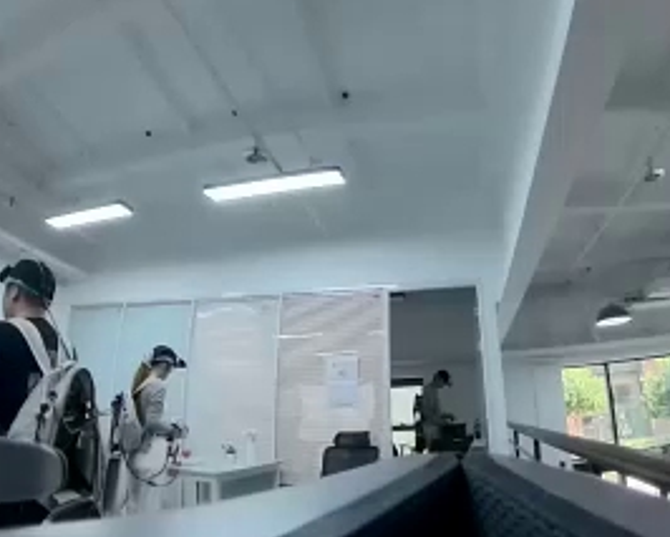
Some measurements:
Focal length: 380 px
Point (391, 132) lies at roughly 11.1 feet from the camera.
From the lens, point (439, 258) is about 12.1 feet away.
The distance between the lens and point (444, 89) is 9.7 feet.
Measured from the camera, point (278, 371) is 12.4 feet away.
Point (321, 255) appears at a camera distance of 13.5 feet.
